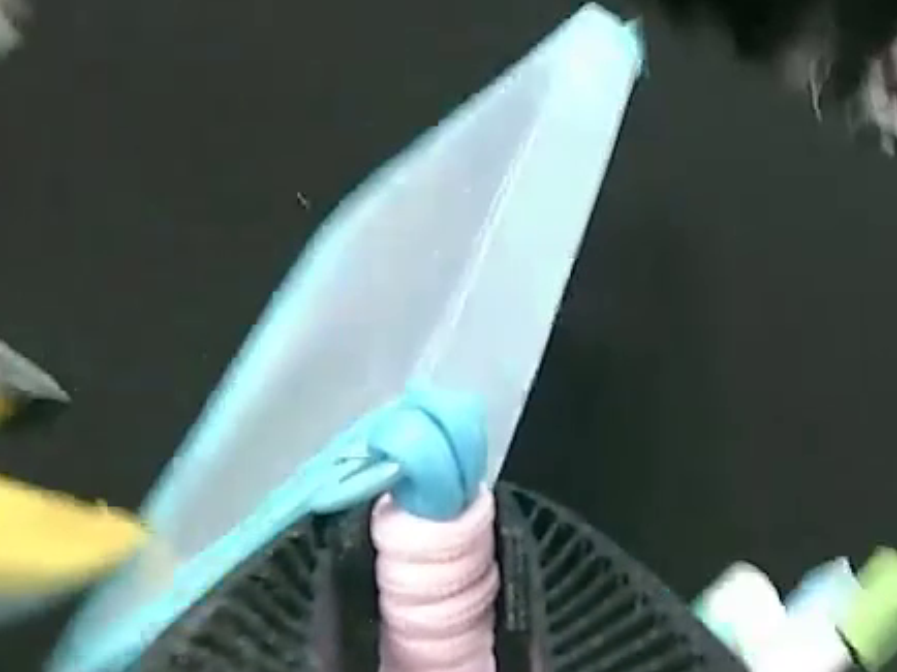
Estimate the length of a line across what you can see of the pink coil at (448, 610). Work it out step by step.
Real span ≈ 1.5 cm
Opposite edges: (382, 614), (493, 609)
Apparent span = √((493 - 382)² + (614 - 609)²) = 111 px
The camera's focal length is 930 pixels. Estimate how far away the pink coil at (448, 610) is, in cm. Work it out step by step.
Depth = focal length · real span / apparent span = 930 · 1.5 / 111 = 12.6 cm
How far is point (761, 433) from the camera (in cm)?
35.0
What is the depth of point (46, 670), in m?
0.246
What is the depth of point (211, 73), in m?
0.358
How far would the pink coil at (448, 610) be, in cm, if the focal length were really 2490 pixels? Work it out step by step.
Depth = focal length · real span / apparent span = 2490 · 1.5 / 111 = 33.6 cm
